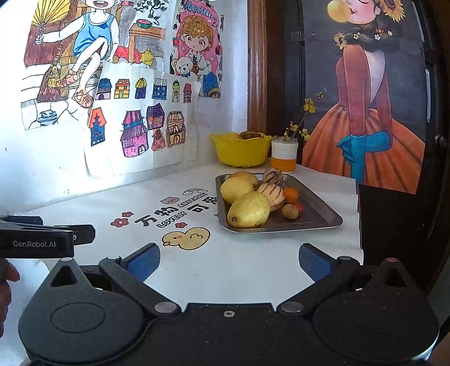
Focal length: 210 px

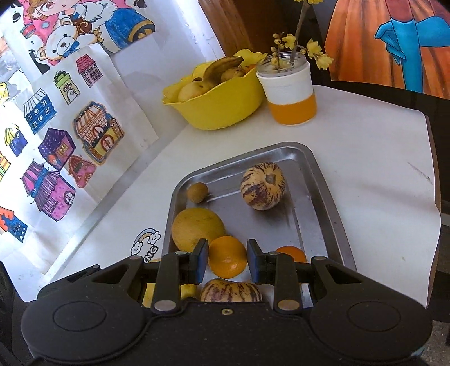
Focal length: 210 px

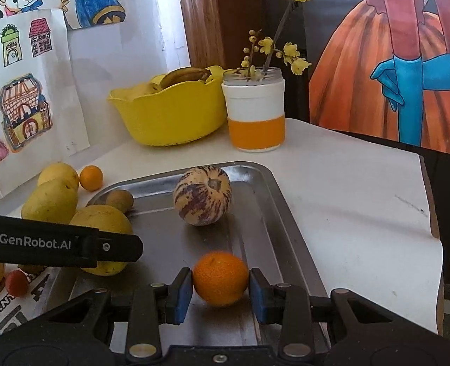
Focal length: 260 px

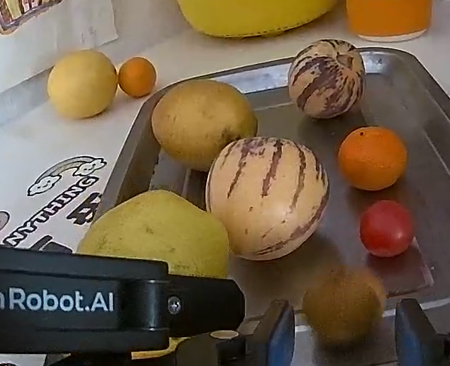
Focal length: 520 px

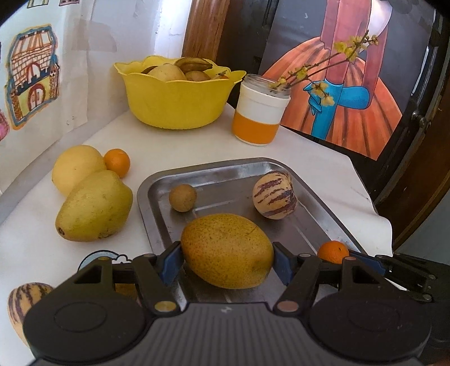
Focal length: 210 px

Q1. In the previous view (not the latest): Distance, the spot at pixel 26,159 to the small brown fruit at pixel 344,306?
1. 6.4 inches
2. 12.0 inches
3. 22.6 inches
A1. 2.

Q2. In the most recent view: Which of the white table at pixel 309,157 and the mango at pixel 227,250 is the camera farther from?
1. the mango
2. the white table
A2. 2.

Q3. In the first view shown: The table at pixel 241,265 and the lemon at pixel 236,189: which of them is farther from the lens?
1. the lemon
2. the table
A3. 1.

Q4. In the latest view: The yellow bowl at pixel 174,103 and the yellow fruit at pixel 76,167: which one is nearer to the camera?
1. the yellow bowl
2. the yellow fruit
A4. 2.

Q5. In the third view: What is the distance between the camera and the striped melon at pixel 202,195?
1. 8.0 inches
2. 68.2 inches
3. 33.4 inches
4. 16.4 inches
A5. 1.

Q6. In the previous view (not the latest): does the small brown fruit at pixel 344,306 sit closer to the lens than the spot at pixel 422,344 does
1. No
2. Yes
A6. 1.

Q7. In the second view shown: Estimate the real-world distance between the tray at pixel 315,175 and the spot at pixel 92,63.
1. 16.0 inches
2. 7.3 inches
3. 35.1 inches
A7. 1.

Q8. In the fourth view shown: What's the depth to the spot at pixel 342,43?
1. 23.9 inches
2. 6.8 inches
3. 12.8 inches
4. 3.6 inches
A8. 3.

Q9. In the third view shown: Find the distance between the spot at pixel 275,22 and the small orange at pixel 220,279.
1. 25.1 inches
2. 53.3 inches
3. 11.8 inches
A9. 1.

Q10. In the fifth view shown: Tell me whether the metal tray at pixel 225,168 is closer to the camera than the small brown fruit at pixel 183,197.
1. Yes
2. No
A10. 2.

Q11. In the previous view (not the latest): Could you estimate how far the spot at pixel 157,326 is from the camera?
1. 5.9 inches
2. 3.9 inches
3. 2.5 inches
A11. 2.

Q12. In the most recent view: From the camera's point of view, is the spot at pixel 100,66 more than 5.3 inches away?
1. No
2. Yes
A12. 2.

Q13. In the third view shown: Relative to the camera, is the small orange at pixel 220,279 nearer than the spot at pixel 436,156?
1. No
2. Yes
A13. 2.

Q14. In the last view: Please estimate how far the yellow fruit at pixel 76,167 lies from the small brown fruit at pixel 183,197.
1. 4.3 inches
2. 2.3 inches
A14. 1.

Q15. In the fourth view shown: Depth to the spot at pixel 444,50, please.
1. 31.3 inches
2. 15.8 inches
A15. 2.

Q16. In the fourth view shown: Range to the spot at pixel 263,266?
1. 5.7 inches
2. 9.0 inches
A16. 2.

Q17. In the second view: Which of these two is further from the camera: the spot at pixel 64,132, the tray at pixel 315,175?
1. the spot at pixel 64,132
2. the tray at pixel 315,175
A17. 1.

